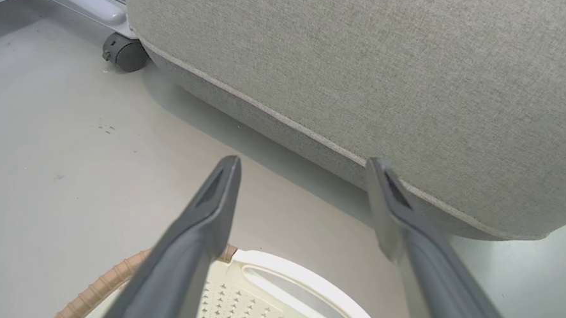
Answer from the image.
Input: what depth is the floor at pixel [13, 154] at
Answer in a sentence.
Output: By my estimate, the floor at pixel [13, 154] is 13.8 inches from the camera.
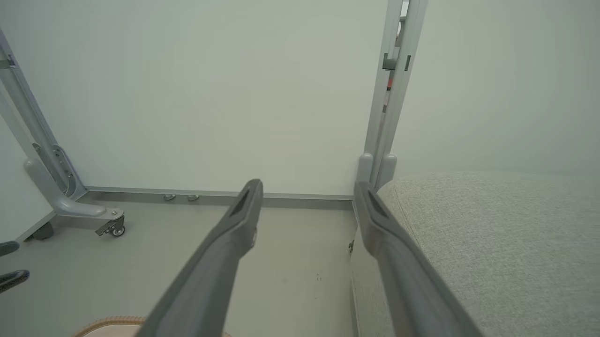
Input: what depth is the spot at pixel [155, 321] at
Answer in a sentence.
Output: By my estimate, the spot at pixel [155, 321] is 2.1 inches from the camera.
